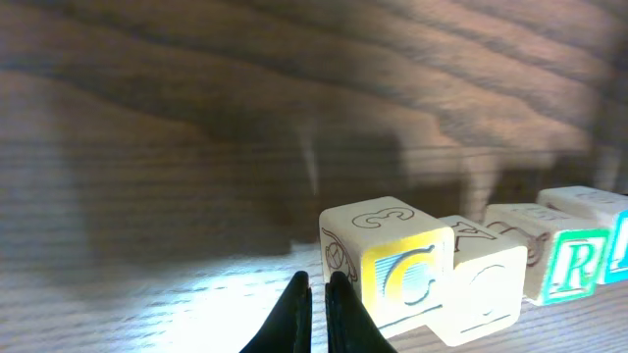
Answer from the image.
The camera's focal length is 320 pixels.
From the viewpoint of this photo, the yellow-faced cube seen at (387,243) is 82 millimetres away.
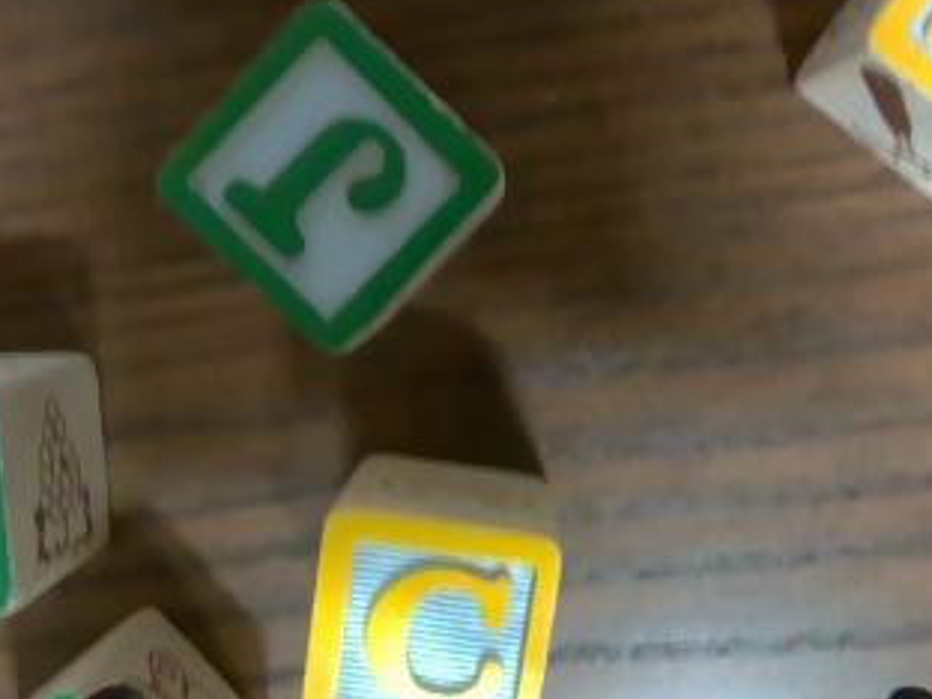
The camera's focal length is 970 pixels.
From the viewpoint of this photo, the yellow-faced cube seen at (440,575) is 119 millimetres away.
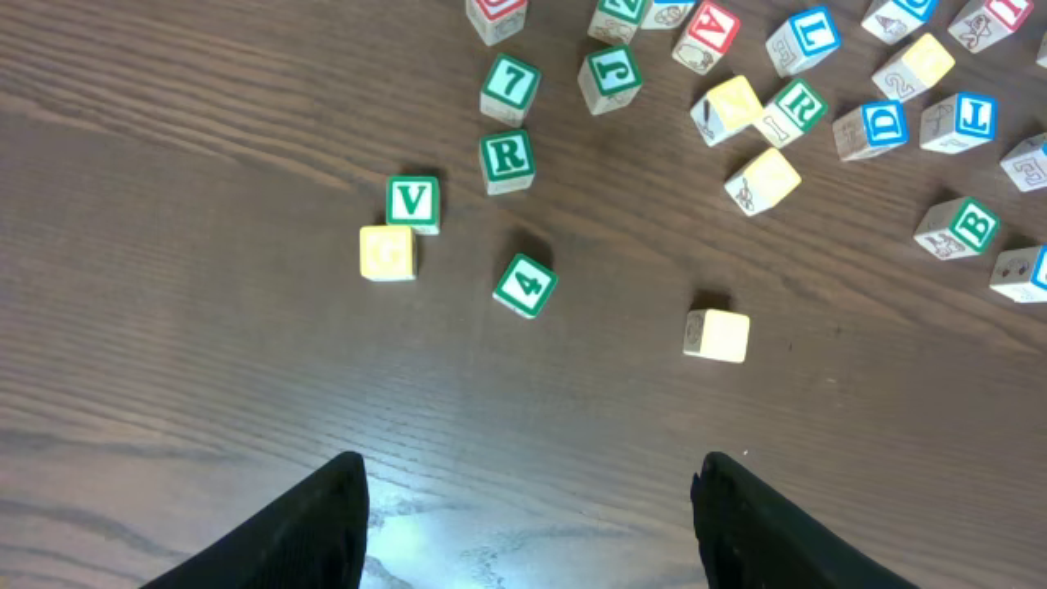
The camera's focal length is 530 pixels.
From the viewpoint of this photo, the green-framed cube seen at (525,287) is 326 millimetres away.
